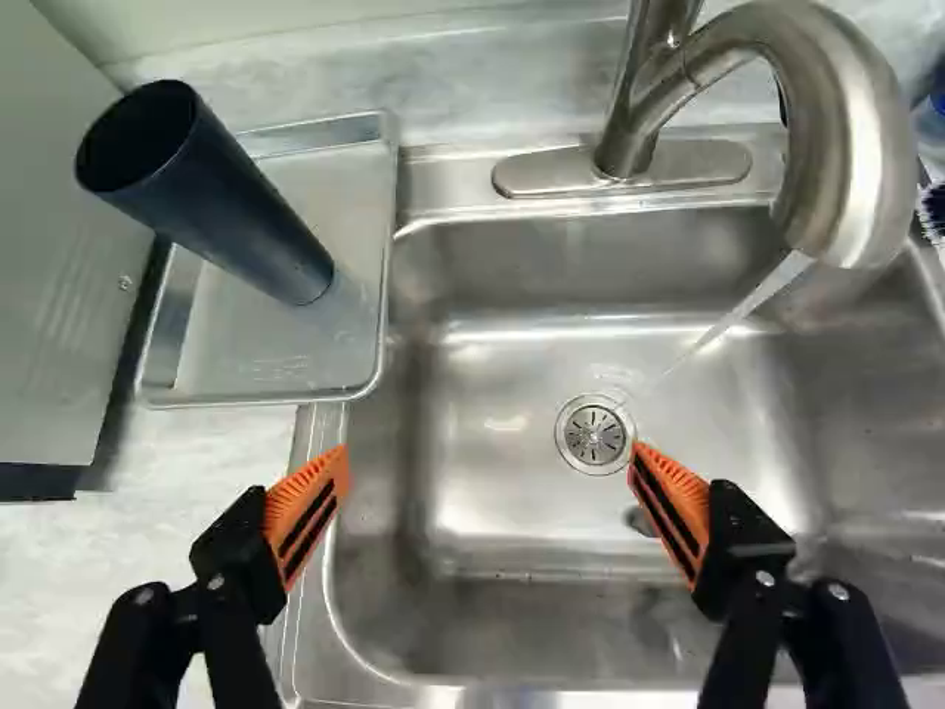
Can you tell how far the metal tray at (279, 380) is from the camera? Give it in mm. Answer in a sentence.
From the lens, the metal tray at (279, 380) is about 330 mm away.
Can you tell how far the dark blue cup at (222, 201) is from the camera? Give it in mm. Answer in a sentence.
From the lens, the dark blue cup at (222, 201) is about 228 mm away.
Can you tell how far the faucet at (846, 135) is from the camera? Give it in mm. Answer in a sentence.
From the lens, the faucet at (846, 135) is about 127 mm away.
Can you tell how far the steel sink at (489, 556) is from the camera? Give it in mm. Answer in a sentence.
From the lens, the steel sink at (489, 556) is about 449 mm away.
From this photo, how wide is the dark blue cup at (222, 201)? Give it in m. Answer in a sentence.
The dark blue cup at (222, 201) is approximately 0.078 m in width.
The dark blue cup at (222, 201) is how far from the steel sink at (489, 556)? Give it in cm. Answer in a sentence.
The Euclidean distance from the steel sink at (489, 556) to the dark blue cup at (222, 201) measures 44.7 cm.
